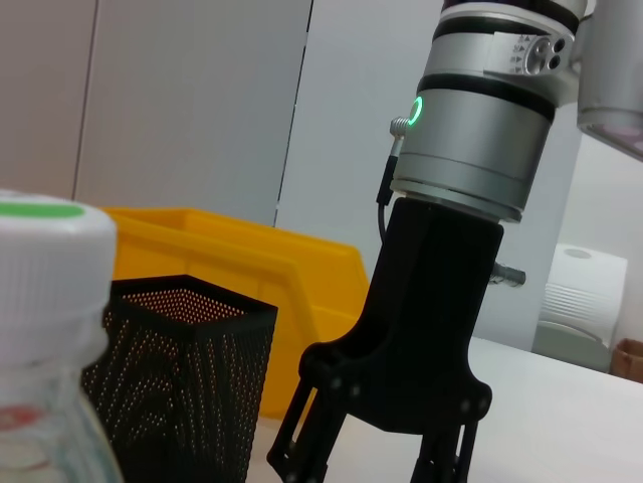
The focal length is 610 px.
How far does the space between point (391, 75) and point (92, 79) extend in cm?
44.0

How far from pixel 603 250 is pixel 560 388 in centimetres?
225.8

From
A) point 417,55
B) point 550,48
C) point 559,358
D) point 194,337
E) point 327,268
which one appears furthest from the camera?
point 559,358

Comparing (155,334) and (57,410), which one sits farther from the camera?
(155,334)

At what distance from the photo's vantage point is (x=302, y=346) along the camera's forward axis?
423 millimetres

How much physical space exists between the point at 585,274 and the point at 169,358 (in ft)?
8.524

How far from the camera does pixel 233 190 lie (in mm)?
810

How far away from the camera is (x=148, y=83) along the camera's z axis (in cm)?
62.3

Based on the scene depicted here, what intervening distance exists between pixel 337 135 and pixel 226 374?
0.634 meters

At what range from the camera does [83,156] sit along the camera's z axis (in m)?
0.571

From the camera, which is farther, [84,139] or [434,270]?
[84,139]

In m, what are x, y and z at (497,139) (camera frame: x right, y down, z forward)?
(0.072, -0.041, 0.241)

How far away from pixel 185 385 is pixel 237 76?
1.806ft

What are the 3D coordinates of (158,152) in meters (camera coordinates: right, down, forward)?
(-0.168, -0.099, 0.660)

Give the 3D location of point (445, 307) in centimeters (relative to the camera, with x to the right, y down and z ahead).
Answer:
(5.3, 2.5, 24.8)

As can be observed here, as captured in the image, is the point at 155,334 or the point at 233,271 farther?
the point at 233,271

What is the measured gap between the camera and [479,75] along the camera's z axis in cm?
24.0

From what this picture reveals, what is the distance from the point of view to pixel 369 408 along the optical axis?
0.800ft

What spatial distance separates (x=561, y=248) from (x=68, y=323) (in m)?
2.812

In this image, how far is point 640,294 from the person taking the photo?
2643 mm

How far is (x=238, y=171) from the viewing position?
811 mm

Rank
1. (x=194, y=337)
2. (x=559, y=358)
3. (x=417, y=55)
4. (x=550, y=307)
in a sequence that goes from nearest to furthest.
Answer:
(x=194, y=337) < (x=417, y=55) < (x=559, y=358) < (x=550, y=307)

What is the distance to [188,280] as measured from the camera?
1.200 feet
